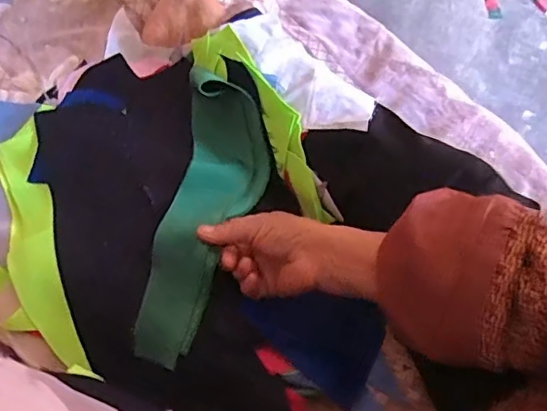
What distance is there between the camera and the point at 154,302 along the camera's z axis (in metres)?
0.48

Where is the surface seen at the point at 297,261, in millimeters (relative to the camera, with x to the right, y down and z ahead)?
(20, 46, 454)

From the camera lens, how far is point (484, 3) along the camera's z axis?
4.919 feet

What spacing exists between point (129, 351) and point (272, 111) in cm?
26.4

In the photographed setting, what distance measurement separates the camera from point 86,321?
48.2 centimetres

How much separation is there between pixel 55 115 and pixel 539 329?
1.696 ft

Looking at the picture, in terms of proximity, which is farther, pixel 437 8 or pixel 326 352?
pixel 437 8

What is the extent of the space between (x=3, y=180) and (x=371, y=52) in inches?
17.83

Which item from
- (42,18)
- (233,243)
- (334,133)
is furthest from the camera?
(42,18)

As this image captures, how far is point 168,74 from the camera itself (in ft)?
2.04

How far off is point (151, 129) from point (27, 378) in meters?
0.36

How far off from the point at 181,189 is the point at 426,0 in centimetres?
122.5

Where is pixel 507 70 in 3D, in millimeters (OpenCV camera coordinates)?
(595, -341, 1385)

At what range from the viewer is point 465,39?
1429 millimetres

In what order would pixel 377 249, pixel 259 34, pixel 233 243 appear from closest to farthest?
pixel 377 249 < pixel 233 243 < pixel 259 34

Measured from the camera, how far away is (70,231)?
522 millimetres

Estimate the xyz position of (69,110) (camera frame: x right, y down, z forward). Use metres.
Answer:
(-0.228, -0.106, 0.610)

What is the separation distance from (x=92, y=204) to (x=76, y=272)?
0.239 ft

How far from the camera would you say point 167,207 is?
1.710ft

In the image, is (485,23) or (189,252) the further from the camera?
(485,23)

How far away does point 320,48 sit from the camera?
2.242ft

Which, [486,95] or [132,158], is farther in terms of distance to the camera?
[486,95]

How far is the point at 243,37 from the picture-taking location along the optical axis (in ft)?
1.93
